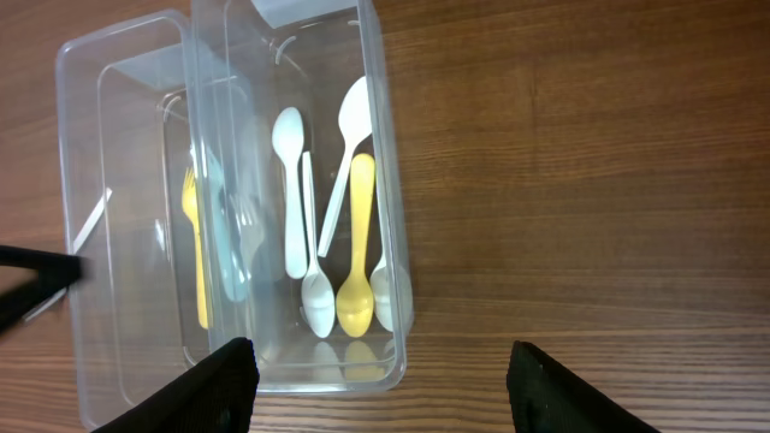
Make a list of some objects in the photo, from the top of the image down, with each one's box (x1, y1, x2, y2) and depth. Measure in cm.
clear plastic bin: [57, 0, 413, 429], 40.8 cm
white plastic spoon: [319, 76, 372, 257], 35.1 cm
white plastic spoon: [272, 107, 308, 279], 36.6 cm
white plastic spoon: [301, 152, 336, 338], 35.1 cm
yellow plastic spoon: [336, 154, 375, 338], 33.8 cm
yellow plastic fork: [182, 168, 209, 330], 39.7 cm
white plastic spoon: [369, 253, 393, 332], 33.7 cm

